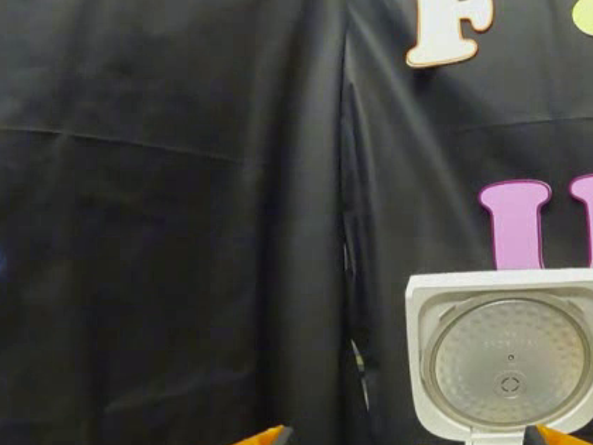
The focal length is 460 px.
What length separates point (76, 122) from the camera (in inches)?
19.72

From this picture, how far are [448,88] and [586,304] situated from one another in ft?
2.257

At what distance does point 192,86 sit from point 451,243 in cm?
61.1

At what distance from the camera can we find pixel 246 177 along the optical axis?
0.770m

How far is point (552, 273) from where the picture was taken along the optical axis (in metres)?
0.396

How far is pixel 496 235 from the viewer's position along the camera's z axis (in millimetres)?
820

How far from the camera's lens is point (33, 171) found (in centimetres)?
45.3

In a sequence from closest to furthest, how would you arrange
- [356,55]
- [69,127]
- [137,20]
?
1. [69,127]
2. [137,20]
3. [356,55]

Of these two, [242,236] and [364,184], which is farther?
[364,184]

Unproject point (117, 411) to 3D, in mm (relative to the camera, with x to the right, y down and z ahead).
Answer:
(-247, 268, 510)

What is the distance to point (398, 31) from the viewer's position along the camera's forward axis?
39.15 inches

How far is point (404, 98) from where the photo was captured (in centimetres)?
96.4

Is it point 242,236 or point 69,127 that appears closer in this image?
point 69,127

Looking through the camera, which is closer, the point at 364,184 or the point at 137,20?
the point at 137,20

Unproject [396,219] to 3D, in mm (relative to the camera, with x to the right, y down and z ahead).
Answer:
(205, -7, 915)

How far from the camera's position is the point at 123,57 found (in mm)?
554

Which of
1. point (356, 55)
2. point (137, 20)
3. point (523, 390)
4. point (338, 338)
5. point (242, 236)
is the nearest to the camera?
point (523, 390)

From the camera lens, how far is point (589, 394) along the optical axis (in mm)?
388

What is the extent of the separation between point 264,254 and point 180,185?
0.240 m

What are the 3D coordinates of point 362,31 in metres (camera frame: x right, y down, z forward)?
(0.140, -0.542, 1.032)

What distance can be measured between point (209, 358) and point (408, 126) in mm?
676

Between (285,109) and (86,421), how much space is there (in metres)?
0.721

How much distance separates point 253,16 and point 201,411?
785 mm
